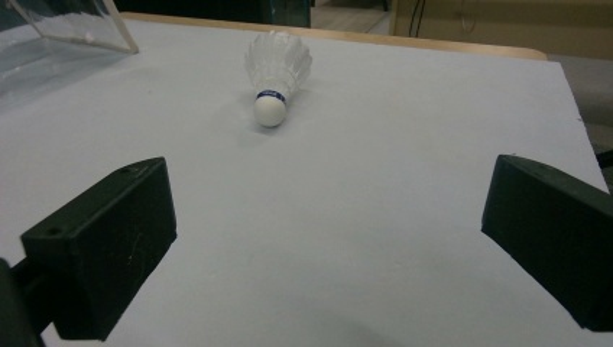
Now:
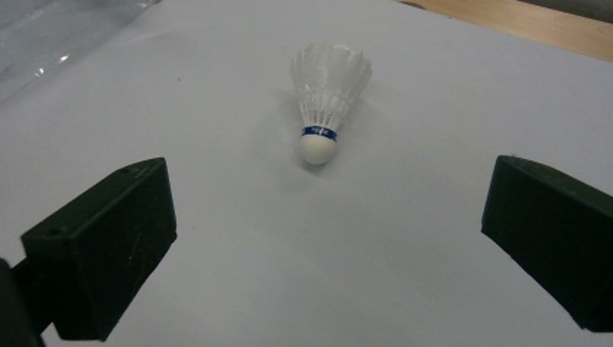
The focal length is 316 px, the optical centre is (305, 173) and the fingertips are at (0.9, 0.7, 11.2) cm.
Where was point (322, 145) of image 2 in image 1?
[273, 105]
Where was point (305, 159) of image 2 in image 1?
[260, 122]
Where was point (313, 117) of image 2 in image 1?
[264, 86]
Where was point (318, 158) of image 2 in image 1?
[271, 117]
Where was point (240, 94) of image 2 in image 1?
[203, 95]
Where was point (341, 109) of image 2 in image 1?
[288, 80]
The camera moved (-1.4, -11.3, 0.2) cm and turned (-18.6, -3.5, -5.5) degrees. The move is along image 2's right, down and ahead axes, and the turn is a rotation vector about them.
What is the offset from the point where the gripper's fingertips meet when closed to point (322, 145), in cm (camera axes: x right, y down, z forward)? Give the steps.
Match in image 1: (273, 105)
Lens distortion: small
Corrected for the turn = (273, 105) rotated by (18.6, 3.5, 5.5) degrees = (302, -17)
Parallax in y = -17 - 145 = -162 px
Pixels from centre = -17 - 173 = -190 px
Depth = (focal length * move down - pixels from centre * move ahead) / parallax = (316 * (-11.3) - (-190) * 0.2) / (-162) = (-3570.8 - (-38)) / (-162) = -3532.8 / (-162) = 21.8 cm
Right of the camera = (x - centre x) * depth / focal length = (322 - 305) * 21.8 / 316 = 1.2 cm
Down from the camera = (y - centre y) * depth / focal length = (145 - 173) * 21.8 / 316 = -1.9 cm
Offset = (right, down, depth) - fingertips = (1.2, -1.9, 21.8) - (0.9, 0.7, 11.2) = (0.3, -2.6, 10.6) cm
Is that point where the fingertips would close? no
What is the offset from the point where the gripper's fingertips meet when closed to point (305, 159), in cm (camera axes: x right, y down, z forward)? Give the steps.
Match in image 1: (260, 122)
Lens distortion: small
Corrected for the turn = (260, 122) rotated by (18.6, 3.5, 5.5) degrees = (287, 4)
Parallax in y = 4 - 159 = -155 px
Pixels from centre = 4 - 173 = -169 px
Depth = (focal length * move down - pixels from centre * move ahead) / parallax = (316 * (-11.3) - (-169) * 0.2) / (-155) = (-3570.8 - (-33.8)) / (-155) = -3537 / (-155) = 22.8 cm
Right of the camera = (x - centre x) * depth / focal length = (305 - 305) * 22.8 / 316 = 0.0 cm
Down from the camera = (y - centre y) * depth / focal length = (159 - 173) * 22.8 / 316 = -1.0 cm
Offset = (right, down, depth) - fingertips = (0.0, -1.0, 22.8) - (0.9, 0.7, 11.2) = (-0.9, -1.7, 11.6) cm
Is that point where the fingertips would close? no
